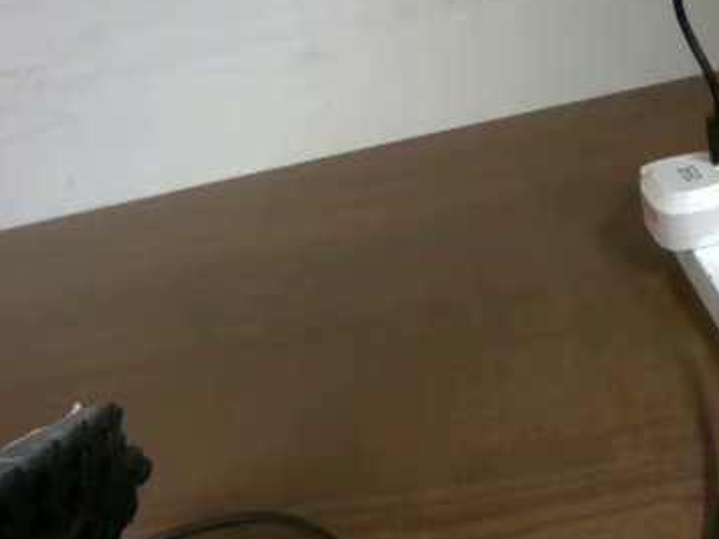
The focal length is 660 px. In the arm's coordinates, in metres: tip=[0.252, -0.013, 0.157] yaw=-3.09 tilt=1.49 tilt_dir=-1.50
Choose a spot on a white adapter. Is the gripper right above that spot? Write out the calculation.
White adapter: pixel (707, 202)
Spot straight below the gripper: below the picture
Error right in the picture: about 0.114 m
Error up in the picture: about 0.236 m
Picture right, in the arm's axes = (cos(yaw), sin(yaw)) = (cos(-3.09), sin(-3.09)) = (-0.999, -0.052)
Picture up, in the arm's axes = (-sin(yaw), cos(yaw)) = (0.052, -0.999)
Move = error right * picture right + error up * picture up = 0.114 * (-0.999, -0.052) + 0.236 * (0.052, -0.999) = (-0.102, -0.242) m
Target = tip + move = (0.252, -0.013) + (-0.102, -0.242) = (0.150, -0.255) m
Length of the move = sqrt((-0.102)^2 + (-0.242)^2) = 0.263 m
Lined up (within 0.02 m)? 0.263 >= 0.02, so no
